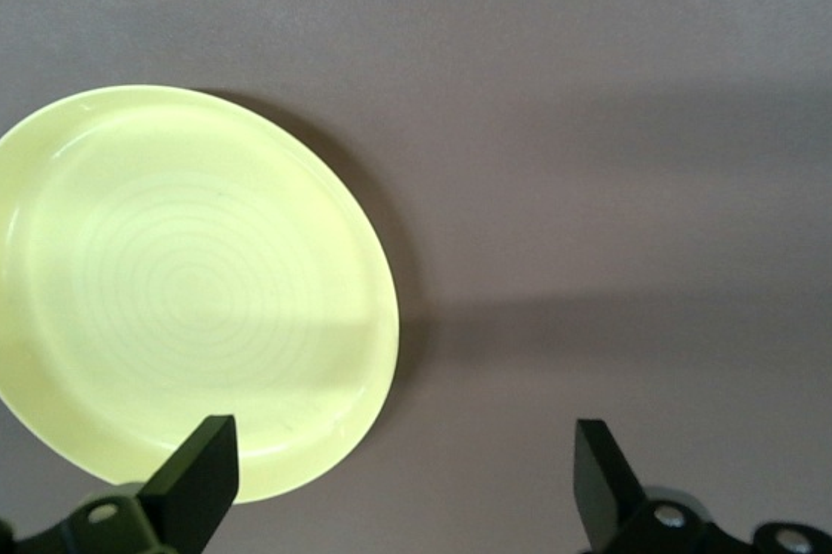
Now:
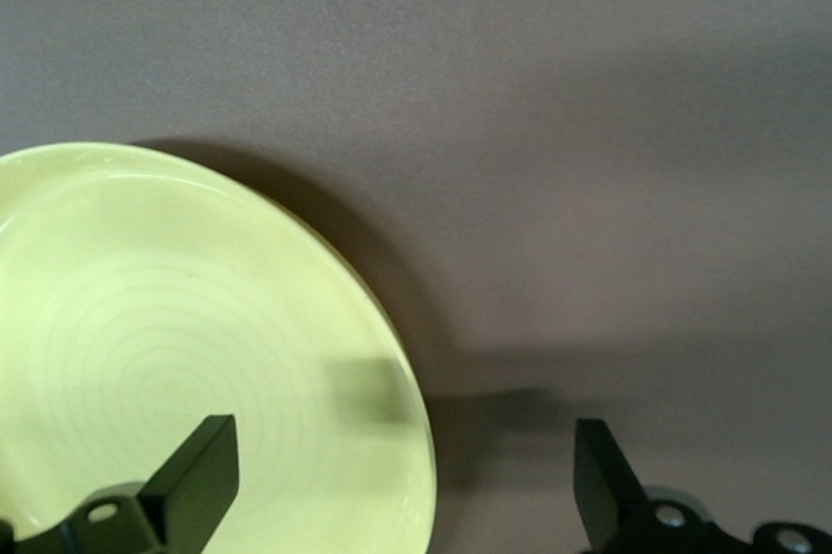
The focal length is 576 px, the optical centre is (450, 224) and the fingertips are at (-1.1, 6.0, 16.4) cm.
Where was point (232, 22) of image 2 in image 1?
[276, 10]
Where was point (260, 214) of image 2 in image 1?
[284, 152]
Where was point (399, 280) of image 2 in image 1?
[385, 213]
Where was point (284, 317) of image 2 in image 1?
[292, 232]
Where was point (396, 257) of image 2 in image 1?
[385, 196]
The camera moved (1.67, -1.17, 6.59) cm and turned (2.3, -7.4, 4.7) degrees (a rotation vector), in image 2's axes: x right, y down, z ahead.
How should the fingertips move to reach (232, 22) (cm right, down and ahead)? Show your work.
Same point in image 1: (276, 10)
Lens distortion: small
Without the rotation = (276, 10) rotated by (-2.3, 7.4, -4.7) degrees = (341, 53)
Disparity in x = 341 - 232 = 109 px
Pixels from centre = 341 - 450 = -109 px
Depth = (focal length * move right - pixels from centre * move ahead) / disparity = (576 * 1.67 - (-109) * 6.59) / 109 = (961.92 - (-718.31)) / 109 = 1680.23 / 109 = 15.4 cm
Right of the camera = (x - centre x) * depth / focal length = (232 - 450) * 15.4 / 576 = -5.8 cm
Down from the camera = (y - centre y) * depth / focal length = (22 - 224) * 15.4 / 576 = -5.4 cm
From the fingertips = (right, down, depth) - fingertips = (-5.8, -5.4, 15.4) - (-1.1, 6.0, 16.4) = (-4.7, -11.4, -1.0) cm
Would closing now pinch that exact spot? no
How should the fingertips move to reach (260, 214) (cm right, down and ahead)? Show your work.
Same point in image 1: (284, 152)
Lens distortion: small
Without the rotation = (284, 152) rotated by (-2.3, 7.4, -4.7) degrees = (358, 187)
Disparity in x = 358 - 260 = 98 px
Pixels from centre = 358 - 450 = -92 px
Depth = (focal length * move right - pixels from centre * move ahead) / disparity = (576 * 1.67 - (-92) * 6.59) / 98 = (961.92 - (-606.28)) / 98 = 1568.2 / 98 = 16.0 cm
Right of the camera = (x - centre x) * depth / focal length = (260 - 450) * 16.0 / 576 = -5.3 cm
Down from the camera = (y - centre y) * depth / focal length = (214 - 224) * 16.0 / 576 = -0.3 cm
From the fingertips = (right, down, depth) - fingertips = (-5.3, -0.3, 16.0) - (-1.1, 6.0, 16.4) = (-4.2, -6.3, -0.4) cm
Would closing now pinch that exact spot? no
